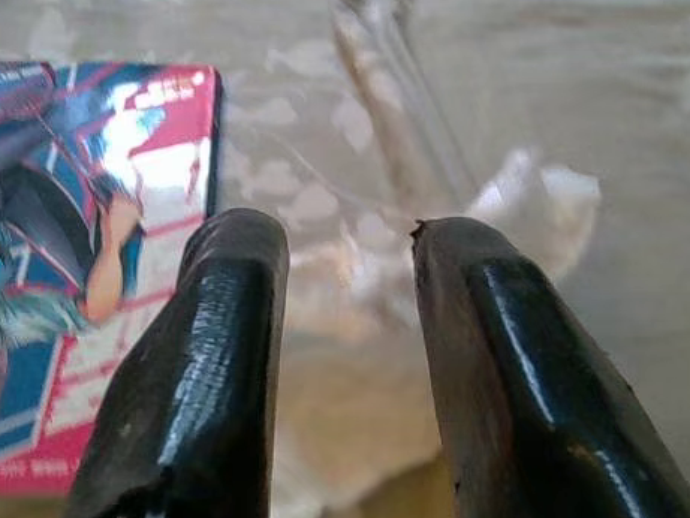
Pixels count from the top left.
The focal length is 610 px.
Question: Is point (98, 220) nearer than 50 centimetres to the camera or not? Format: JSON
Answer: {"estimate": true}

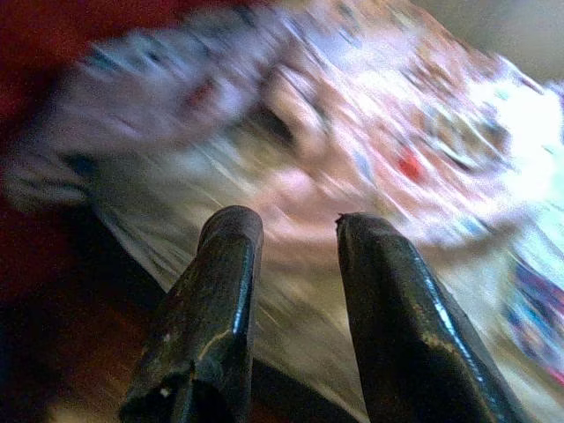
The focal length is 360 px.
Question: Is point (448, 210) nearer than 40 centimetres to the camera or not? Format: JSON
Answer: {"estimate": false}

